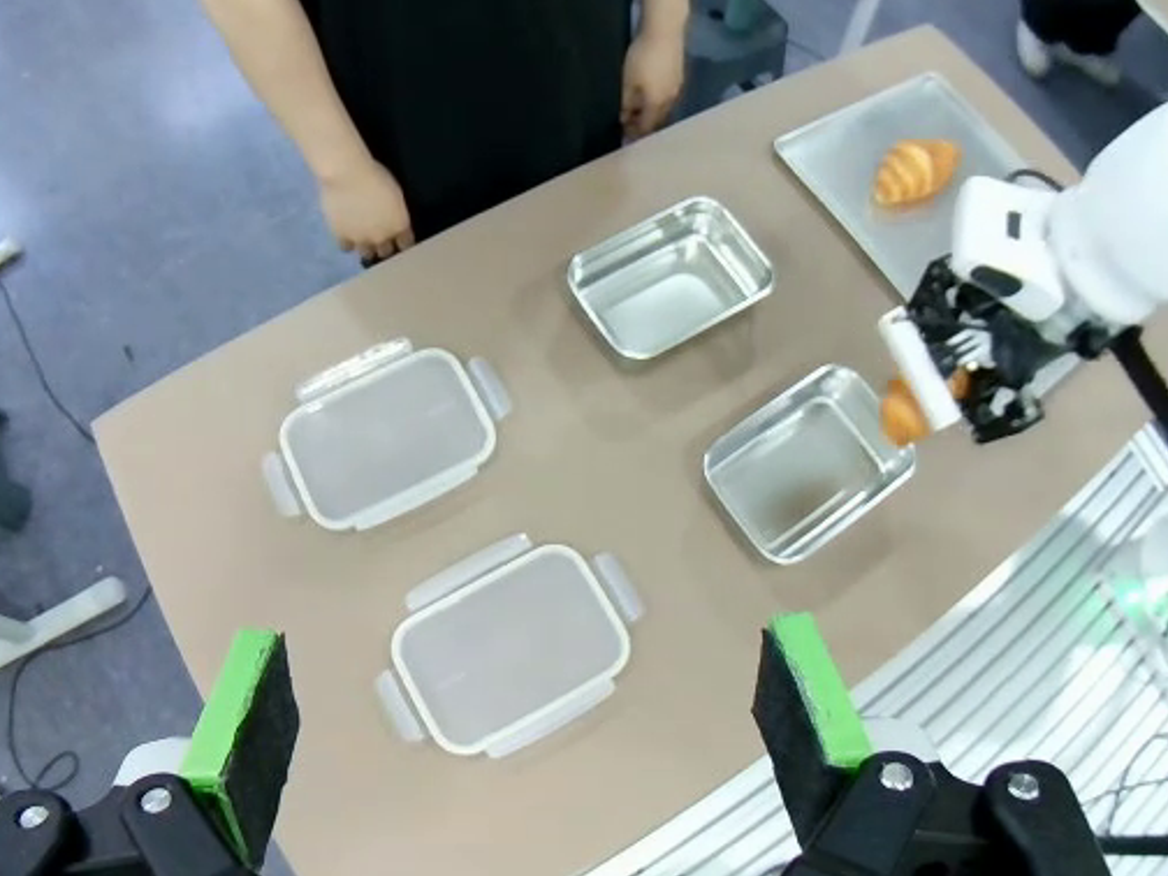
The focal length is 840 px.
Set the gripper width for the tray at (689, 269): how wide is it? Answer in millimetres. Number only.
124
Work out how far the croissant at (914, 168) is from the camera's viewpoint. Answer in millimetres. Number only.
855
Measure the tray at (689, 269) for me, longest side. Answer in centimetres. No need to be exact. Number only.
18
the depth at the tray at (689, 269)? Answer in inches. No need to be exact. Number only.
34
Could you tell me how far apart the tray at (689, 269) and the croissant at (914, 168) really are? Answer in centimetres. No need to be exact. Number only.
30
